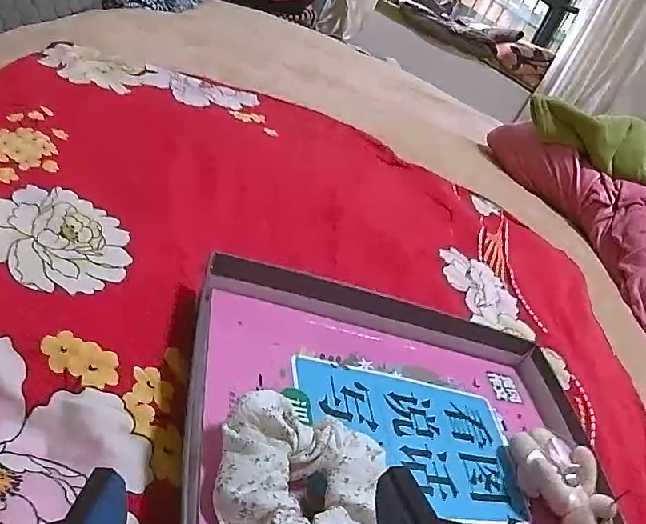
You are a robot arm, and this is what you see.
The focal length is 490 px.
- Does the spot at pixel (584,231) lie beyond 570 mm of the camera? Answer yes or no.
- yes
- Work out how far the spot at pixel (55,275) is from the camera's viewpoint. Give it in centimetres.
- 26.6 cm
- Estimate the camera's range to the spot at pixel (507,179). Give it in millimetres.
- 1072 mm
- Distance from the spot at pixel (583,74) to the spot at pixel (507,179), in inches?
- 90.7 in
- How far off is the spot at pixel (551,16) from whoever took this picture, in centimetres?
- 316.9 cm
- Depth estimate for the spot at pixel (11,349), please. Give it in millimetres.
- 214 mm
